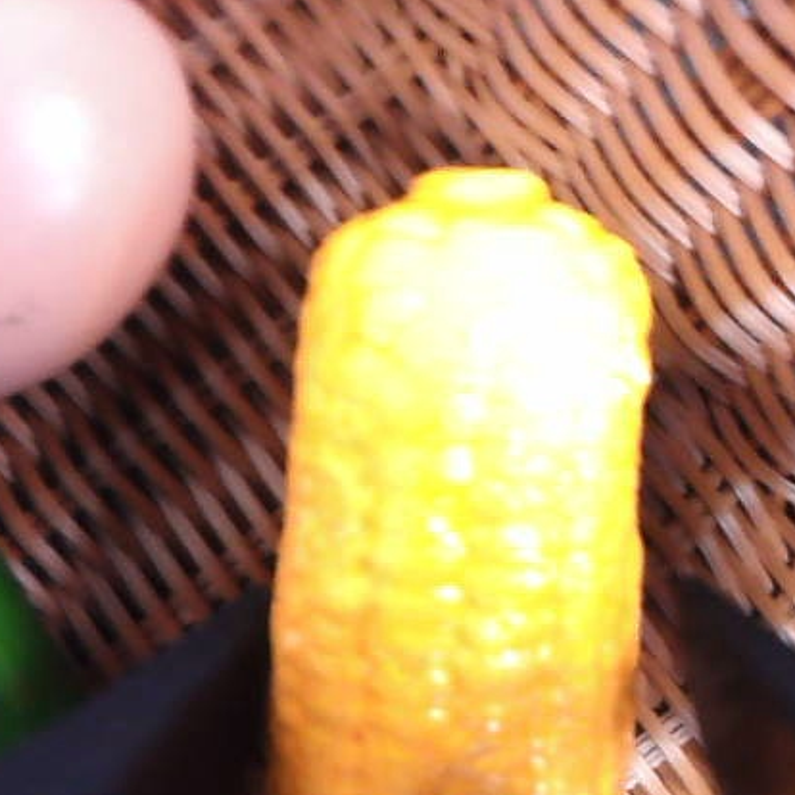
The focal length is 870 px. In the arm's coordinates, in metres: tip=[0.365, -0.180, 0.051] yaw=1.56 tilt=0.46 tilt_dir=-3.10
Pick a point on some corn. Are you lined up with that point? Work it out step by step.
Corn: at (457, 590)
Where the gripper would land: (485, 604)
Gap right in the image ≈ -0.002 m
Gap up in the image ≈ 0.007 m
Image right, in the arm's axes = (cos(yaw), sin(yaw)) = (cos(1.56), sin(1.56)) = (0.011, 1.000)
Image up, in the arm's axes = (-sin(yaw), cos(yaw)) = (-1.000, 0.011)
Move = gap right · image right + gap up · image up = -0.002 · (0.011, 1.000) + 0.007 · (-1.000, 0.011) = (-0.007, -0.002) m
Goal = tip + move = (0.365, -0.180) + (-0.007, -0.002) = (0.358, -0.182) m
Length of the move = √((-0.007)² + (-0.002)²) = 0.007 m
Lined up (within 0.02 m)? 0.007 < 0.02, so yes
